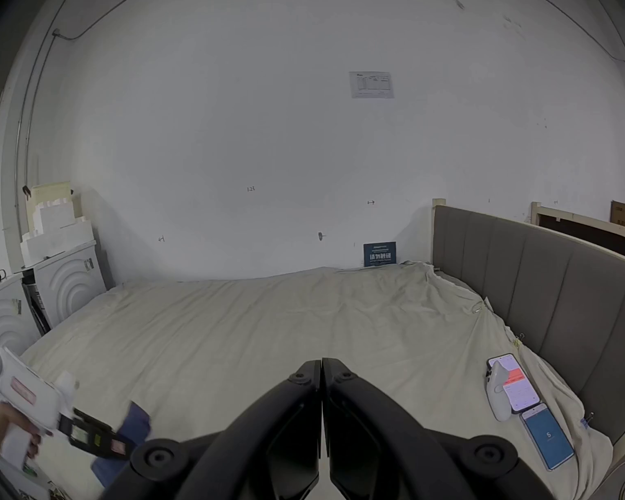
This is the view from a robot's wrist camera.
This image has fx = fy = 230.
1. Who's closer to the camera, point (162, 255) or point (361, 324)?
Point (361, 324).
2. i need the depth for point (485, 248)
Answer in centimeters.
61.2 cm.
3. Camera distance of point (360, 403) (centimeters)?
6.5 cm.
4. Between point (371, 313) and point (349, 189), which is further from where the shot was taken?
Point (349, 189).
5. Compute the norm of the vector from point (334, 148) to point (349, 189). Answer in centimeters.
21.9 cm.
6. Say the depth of point (334, 148). Answer in centimeters.
108.7 cm.
